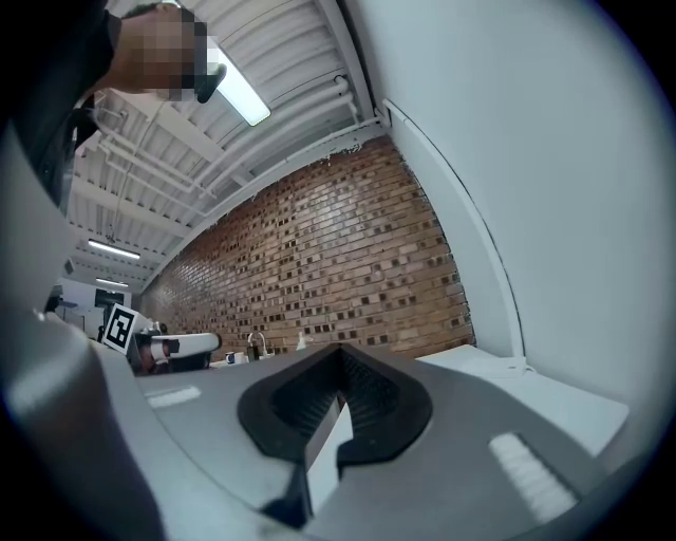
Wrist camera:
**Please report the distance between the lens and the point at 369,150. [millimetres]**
1188 millimetres or so.

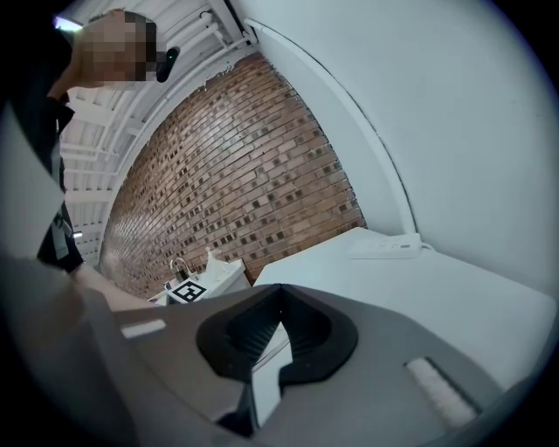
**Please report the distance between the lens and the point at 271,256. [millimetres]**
827 millimetres or so.

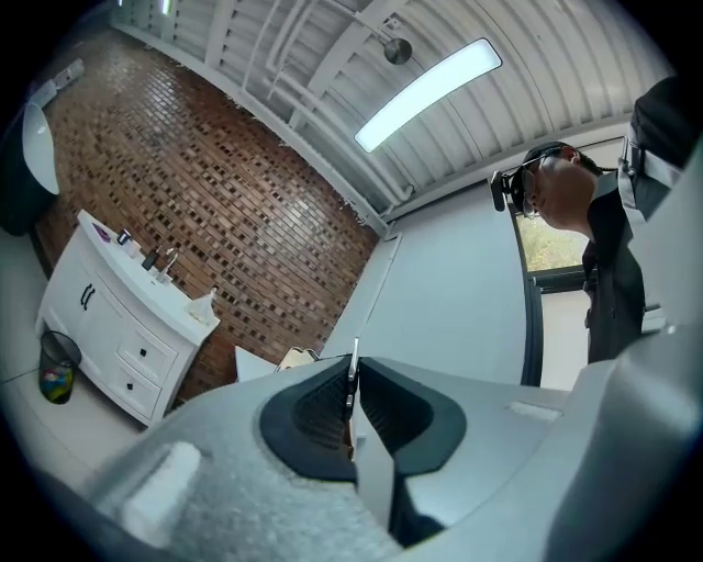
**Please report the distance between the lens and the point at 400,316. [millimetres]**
1023 millimetres or so.

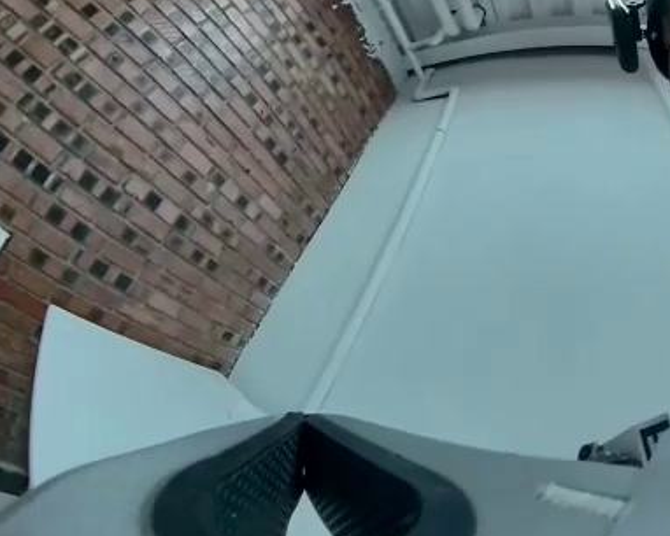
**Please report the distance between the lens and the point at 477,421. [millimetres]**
489 millimetres or so.

